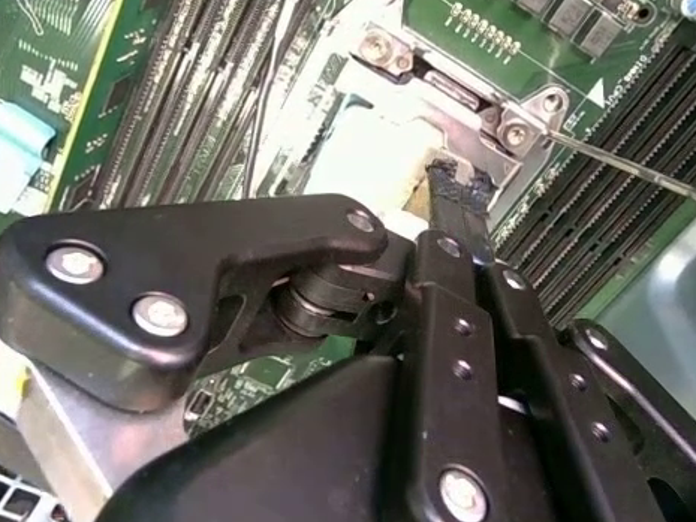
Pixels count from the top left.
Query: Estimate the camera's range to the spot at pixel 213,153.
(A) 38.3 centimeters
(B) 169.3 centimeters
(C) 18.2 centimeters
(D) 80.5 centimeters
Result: (C) 18.2 centimeters
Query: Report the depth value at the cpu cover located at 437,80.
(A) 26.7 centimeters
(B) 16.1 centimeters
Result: (B) 16.1 centimeters
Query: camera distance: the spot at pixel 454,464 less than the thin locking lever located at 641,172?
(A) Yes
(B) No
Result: (A) Yes
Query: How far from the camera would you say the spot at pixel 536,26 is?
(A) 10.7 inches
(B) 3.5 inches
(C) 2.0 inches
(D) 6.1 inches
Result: (D) 6.1 inches
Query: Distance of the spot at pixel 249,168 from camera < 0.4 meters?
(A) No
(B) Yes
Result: (B) Yes
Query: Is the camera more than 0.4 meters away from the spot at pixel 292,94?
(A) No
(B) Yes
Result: (A) No
